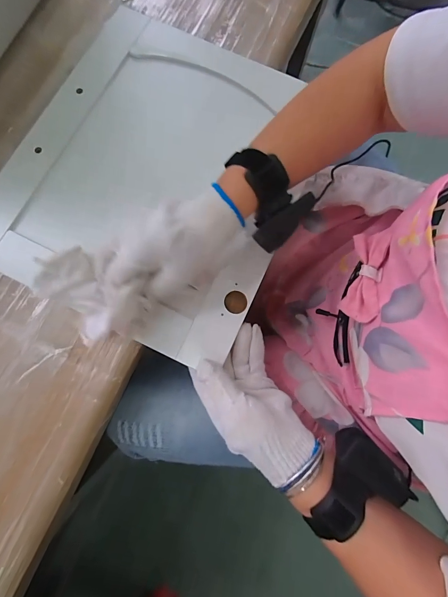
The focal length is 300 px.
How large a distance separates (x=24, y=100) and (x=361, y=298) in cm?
48.5

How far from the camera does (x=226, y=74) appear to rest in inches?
15.00

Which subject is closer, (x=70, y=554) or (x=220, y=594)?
(x=70, y=554)

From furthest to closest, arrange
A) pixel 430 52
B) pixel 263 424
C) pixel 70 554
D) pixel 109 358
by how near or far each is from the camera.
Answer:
pixel 70 554 > pixel 109 358 > pixel 263 424 > pixel 430 52

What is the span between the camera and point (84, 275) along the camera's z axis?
0.320 meters

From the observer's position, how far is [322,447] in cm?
31.4

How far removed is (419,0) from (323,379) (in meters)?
1.762

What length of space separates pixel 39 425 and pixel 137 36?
0.491 metres

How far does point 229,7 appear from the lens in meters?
0.413

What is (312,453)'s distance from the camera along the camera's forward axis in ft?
0.981

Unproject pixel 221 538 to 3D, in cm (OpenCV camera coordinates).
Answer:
(-1.0, 84.1, 115.2)

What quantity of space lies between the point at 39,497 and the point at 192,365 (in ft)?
0.634

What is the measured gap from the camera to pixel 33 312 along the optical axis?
344 millimetres

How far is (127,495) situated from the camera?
1.068 m

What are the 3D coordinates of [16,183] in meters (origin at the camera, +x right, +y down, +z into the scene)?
(-0.246, -0.137, 0.346)

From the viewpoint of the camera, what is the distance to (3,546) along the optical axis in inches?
11.92

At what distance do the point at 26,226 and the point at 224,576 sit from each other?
1.261m

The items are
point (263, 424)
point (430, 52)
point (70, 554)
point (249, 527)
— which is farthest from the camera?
point (249, 527)

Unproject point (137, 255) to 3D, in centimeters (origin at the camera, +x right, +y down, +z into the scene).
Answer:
(-7.9, -4.0, 27.3)

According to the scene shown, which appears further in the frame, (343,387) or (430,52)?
(343,387)

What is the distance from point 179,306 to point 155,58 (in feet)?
1.103

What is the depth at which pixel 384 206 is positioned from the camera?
16.72 inches
